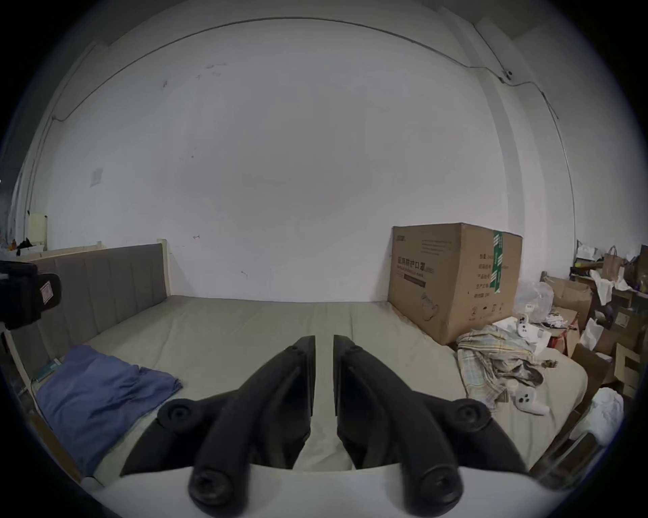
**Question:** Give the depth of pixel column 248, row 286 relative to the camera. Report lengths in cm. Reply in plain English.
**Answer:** From the lens, pixel column 248, row 286 is about 111.6 cm away.

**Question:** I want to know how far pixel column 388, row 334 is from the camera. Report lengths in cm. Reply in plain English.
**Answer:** Looking through the camera, pixel column 388, row 334 is about 76.2 cm away.

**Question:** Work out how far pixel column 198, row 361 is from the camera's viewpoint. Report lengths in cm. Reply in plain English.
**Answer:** The camera sees pixel column 198, row 361 at a depth of 47.6 cm.

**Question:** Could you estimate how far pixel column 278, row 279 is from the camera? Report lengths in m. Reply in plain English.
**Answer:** The camera sees pixel column 278, row 279 at a depth of 1.133 m.

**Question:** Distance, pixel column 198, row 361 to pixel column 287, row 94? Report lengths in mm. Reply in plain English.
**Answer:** As the crow flies, pixel column 198, row 361 to pixel column 287, row 94 is 1548 mm.

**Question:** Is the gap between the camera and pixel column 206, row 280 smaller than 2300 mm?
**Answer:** yes

